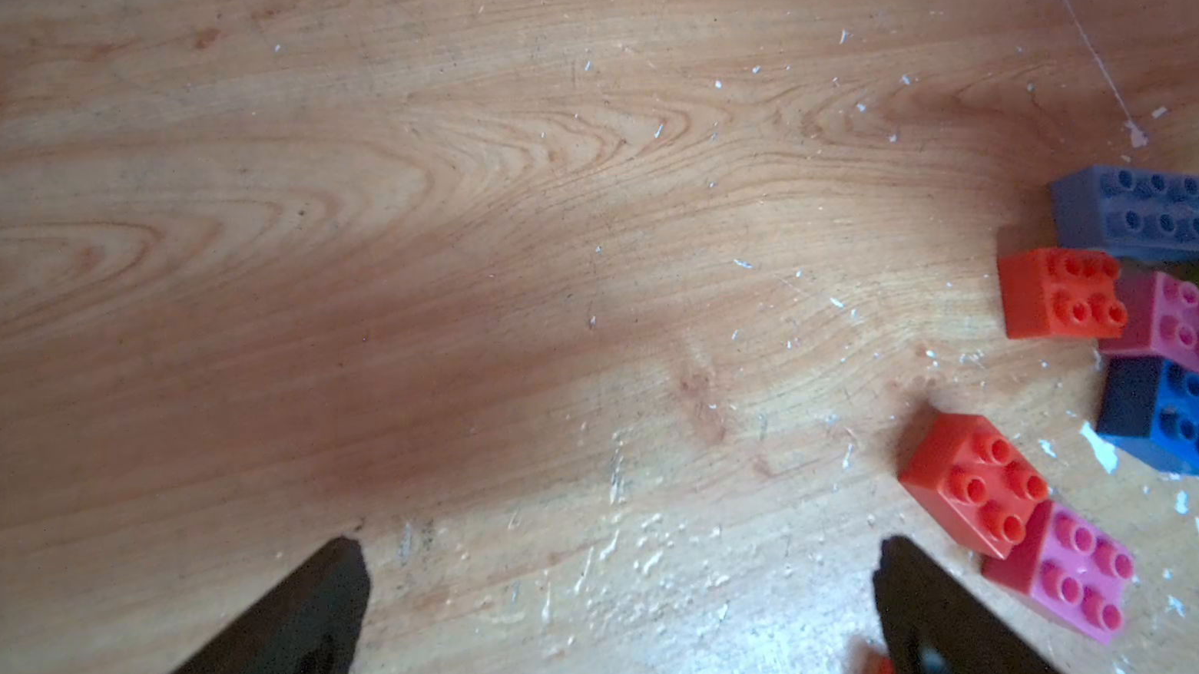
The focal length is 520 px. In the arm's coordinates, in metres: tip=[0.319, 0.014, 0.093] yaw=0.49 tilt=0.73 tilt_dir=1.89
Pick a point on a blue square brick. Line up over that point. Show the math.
Blue square brick: at (1164, 414)
Where the gripper would land: (580, 499)
Error right in the picture ~ 0.216 m
Error up in the picture ~ 0.024 m
Picture right, in the arm's axes = (cos(yaw), sin(yaw)) = (cos(0.49), sin(0.49)) = (0.882, 0.471)
Picture up, in the arm's axes = (-sin(yaw), cos(yaw)) = (-0.471, 0.882)
Move = error right * picture right + error up * picture up = 0.216 * (0.882, 0.471) + 0.024 * (-0.471, 0.882) = (0.179, 0.123) m
New position = tip + move = (0.319, 0.014) + (0.179, 0.123) = (0.498, 0.137) m
Distance to move = sqrt(0.179**2 + 0.123**2) = 0.217 m
Lined up before the move (within 0.02 m)? 0.217 >= 0.02, so no
